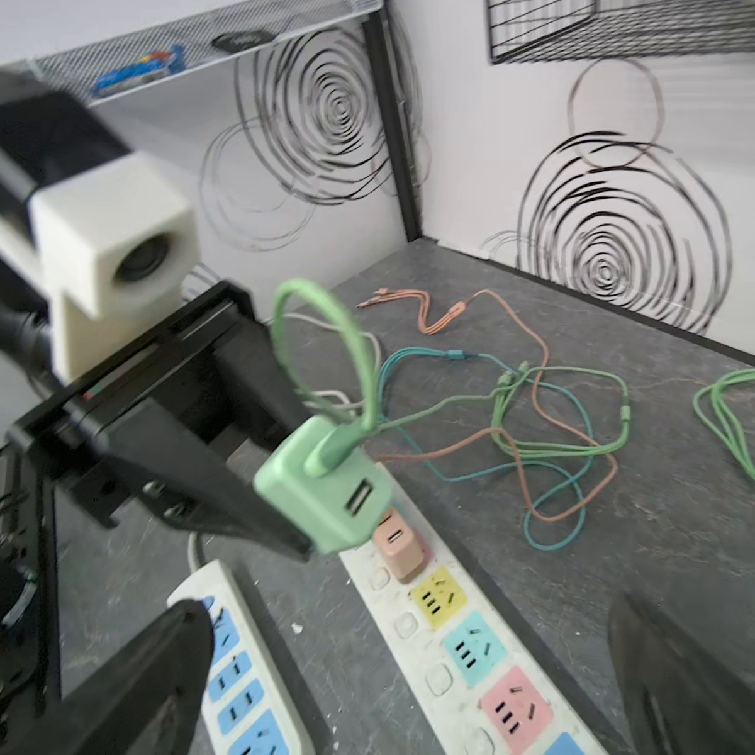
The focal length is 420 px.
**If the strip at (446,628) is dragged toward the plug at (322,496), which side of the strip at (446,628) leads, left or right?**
left

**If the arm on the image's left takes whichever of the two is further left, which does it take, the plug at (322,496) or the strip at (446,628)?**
the plug

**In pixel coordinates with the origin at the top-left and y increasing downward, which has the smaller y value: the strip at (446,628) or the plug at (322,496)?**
the plug

